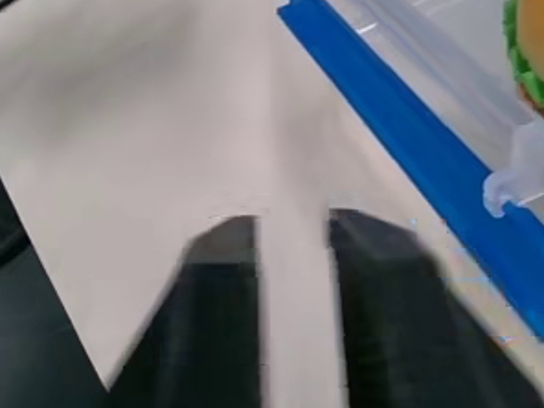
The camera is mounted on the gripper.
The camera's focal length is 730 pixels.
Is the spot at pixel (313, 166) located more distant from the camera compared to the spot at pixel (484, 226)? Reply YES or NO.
YES

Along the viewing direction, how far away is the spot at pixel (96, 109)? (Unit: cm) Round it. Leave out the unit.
38

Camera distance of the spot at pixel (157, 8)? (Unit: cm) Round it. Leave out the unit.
42

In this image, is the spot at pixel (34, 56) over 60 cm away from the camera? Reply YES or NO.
NO

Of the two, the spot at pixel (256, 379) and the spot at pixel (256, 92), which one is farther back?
spot at pixel (256, 92)

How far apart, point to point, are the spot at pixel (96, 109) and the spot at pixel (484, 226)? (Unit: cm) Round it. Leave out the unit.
27

